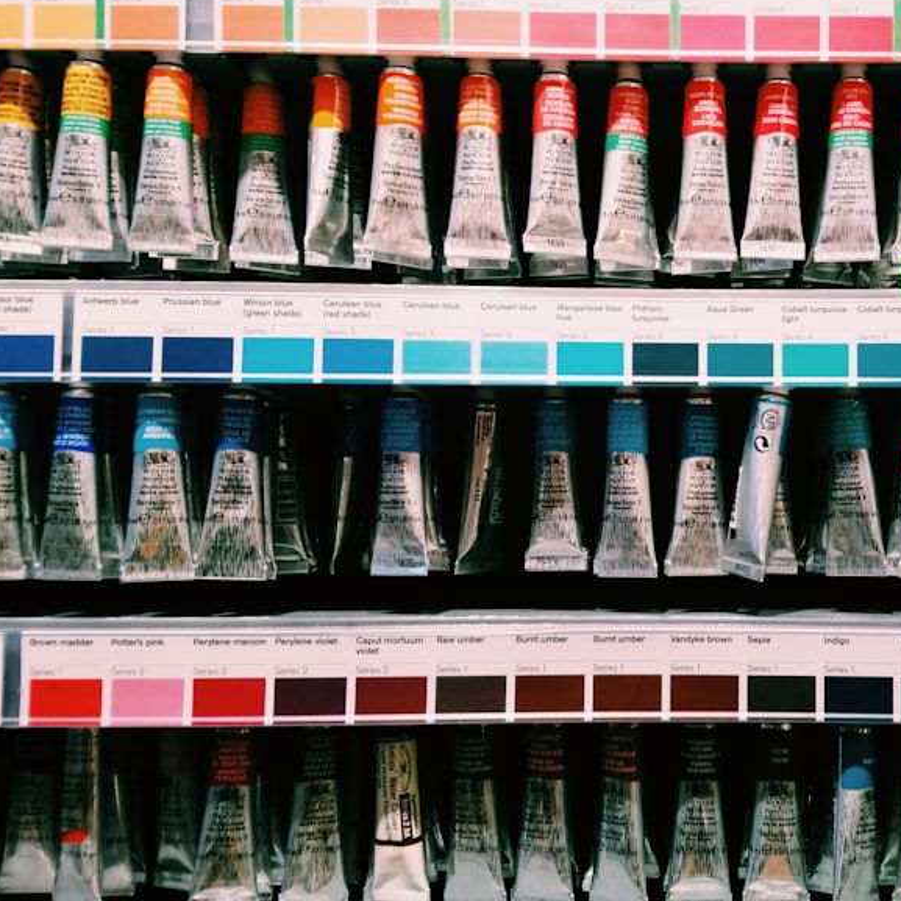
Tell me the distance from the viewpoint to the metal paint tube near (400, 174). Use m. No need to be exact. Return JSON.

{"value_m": 0.38}

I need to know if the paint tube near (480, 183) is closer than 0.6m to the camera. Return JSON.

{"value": true}

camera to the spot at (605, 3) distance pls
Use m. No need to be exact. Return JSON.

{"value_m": 0.37}

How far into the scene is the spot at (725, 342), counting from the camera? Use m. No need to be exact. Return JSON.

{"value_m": 0.37}

